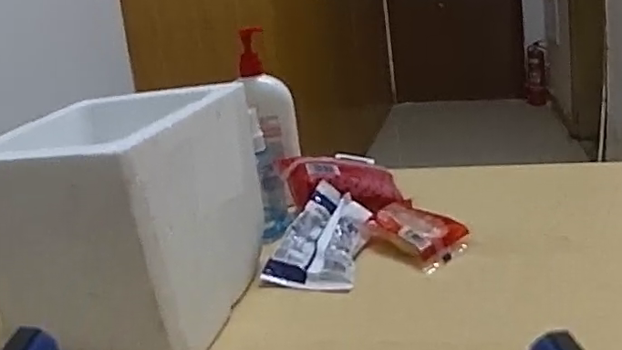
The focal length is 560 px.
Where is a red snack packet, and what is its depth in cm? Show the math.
Location: (421, 232)
Edges: (374, 214), (456, 250)
Apparent span = √((456 - 374)² + (250 - 214)²) = 90 px
Real span ≈ 7.9 cm
Depth = focal length · real span / apparent span = 560 · 7.9 / 90 = 49.2 cm
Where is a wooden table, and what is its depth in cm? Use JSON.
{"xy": [611, 328], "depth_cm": 32.7}
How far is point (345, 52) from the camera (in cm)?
276.2
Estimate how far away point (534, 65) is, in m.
3.776
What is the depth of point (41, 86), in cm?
154.9
